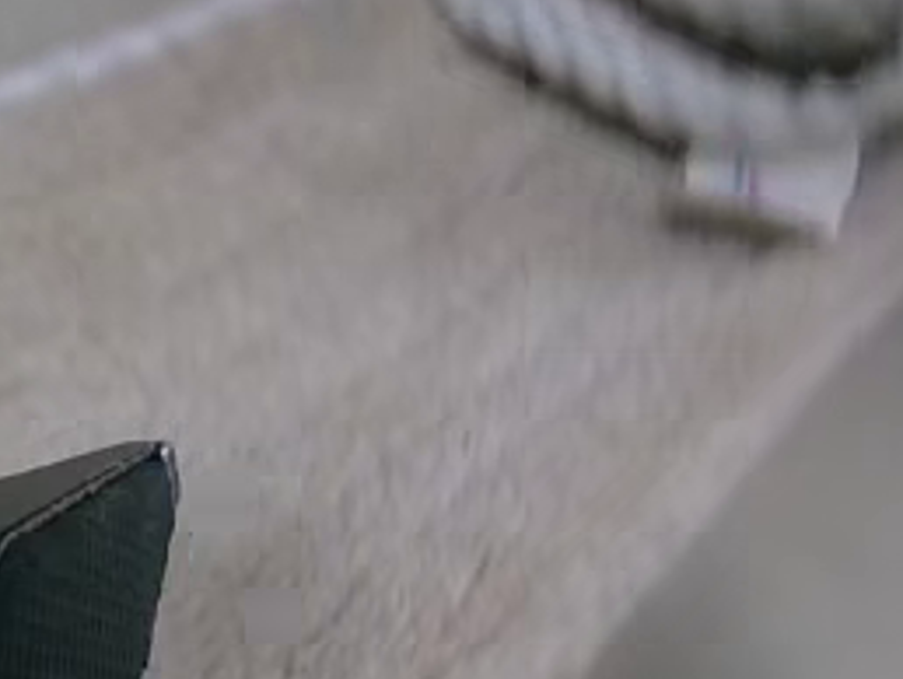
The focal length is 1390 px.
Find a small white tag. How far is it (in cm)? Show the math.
Pixel: (792, 190)
Edges: (677, 192), (852, 192)
Size in the image = 852 - 677 = 175 px
Real size ≈ 2.8 cm
Distance from the camera = focal length × real size / size in the image = 1390 × 2.8 / 175 = 22.2 cm
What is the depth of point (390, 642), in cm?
14.1
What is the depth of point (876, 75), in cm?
23.0
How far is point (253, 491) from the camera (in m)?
0.15
